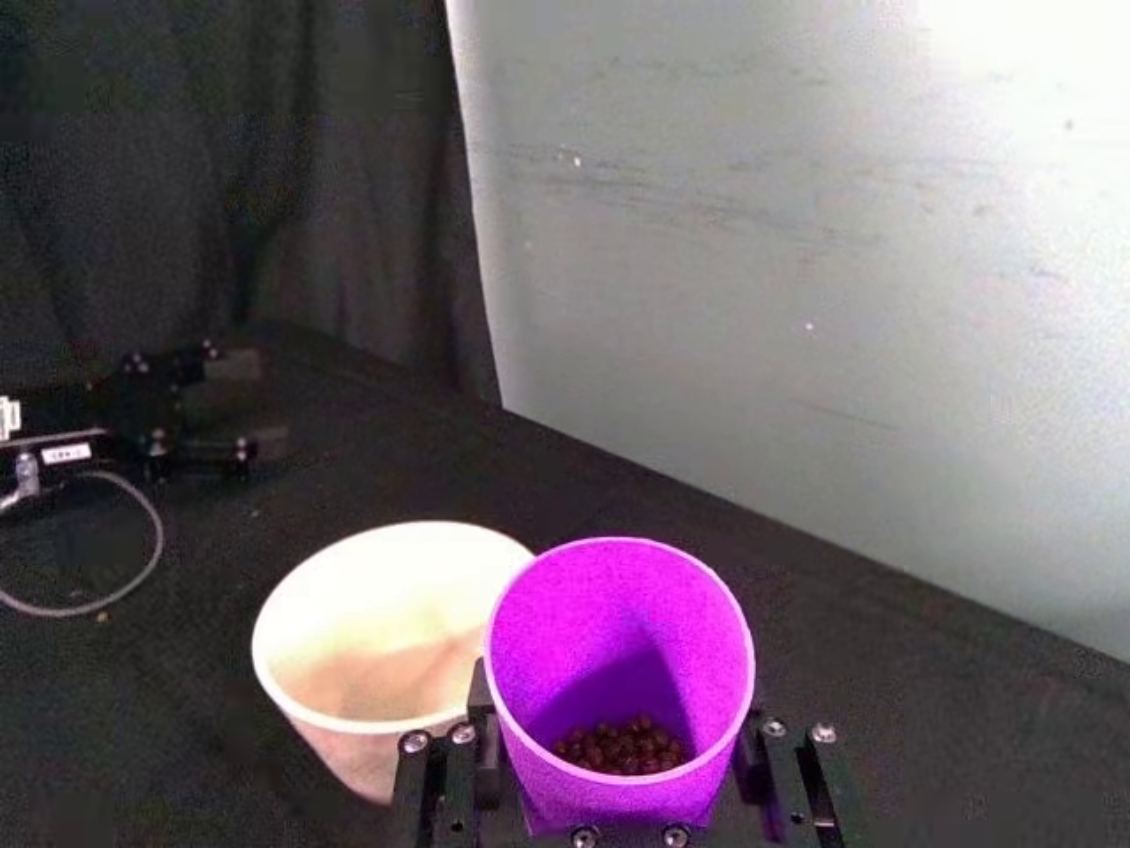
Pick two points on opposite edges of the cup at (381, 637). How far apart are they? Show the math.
True size ≈ 12.9 cm
Edge pixels: (299, 732), (478, 527)
Apparent size = sqrt((478 - 299)^2 + (732 - 527)^2) = 272 px
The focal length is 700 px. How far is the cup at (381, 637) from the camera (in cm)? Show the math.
Distance from the camera = focal length * true size / apparent size = 700 * 12.9 / 272 = 33.2 cm
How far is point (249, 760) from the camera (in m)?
0.328
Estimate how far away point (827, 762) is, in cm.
12.9
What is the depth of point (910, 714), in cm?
35.0
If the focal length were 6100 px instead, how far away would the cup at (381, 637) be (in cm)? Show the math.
Distance from the camera = focal length * true size / apparent size = 6100 * 12.9 / 272 = 289.3 cm
